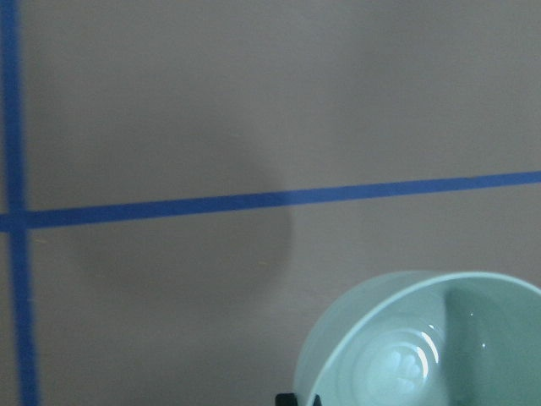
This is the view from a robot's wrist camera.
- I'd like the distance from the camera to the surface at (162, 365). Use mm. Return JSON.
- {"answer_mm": 247}
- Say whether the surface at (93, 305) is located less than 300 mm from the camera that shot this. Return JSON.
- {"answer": true}
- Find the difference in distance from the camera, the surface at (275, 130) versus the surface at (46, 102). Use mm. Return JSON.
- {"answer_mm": 40}
